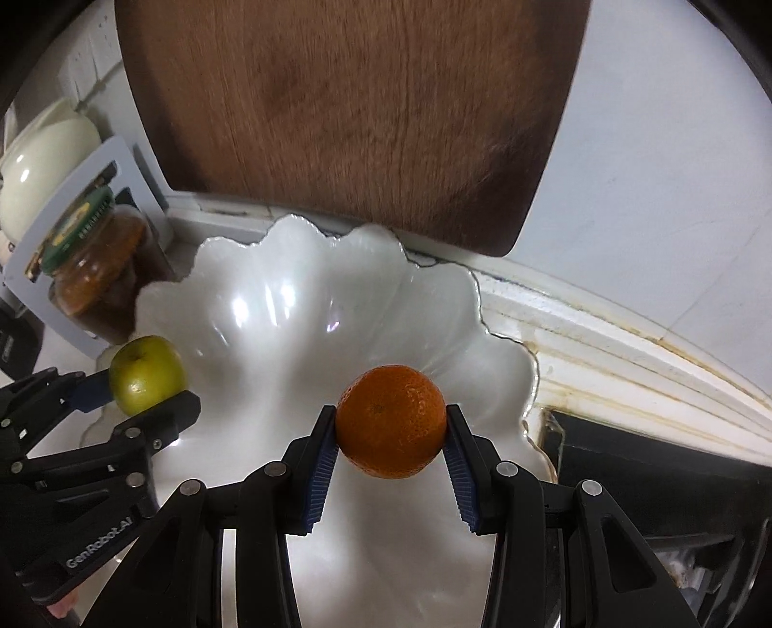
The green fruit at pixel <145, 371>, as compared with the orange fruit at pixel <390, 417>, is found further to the left in the image.
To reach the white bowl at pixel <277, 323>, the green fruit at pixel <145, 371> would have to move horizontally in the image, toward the right.
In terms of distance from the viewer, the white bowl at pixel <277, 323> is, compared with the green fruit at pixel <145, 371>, farther.
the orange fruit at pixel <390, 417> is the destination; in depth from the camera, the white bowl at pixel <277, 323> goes closer
